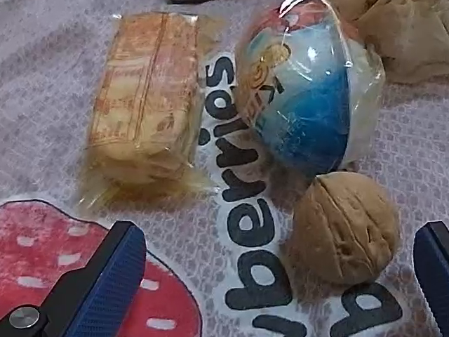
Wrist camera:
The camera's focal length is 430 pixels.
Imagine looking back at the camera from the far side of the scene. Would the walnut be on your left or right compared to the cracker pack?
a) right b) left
b
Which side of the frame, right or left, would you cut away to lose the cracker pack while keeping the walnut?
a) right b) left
b
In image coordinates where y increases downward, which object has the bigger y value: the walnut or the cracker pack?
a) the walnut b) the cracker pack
a
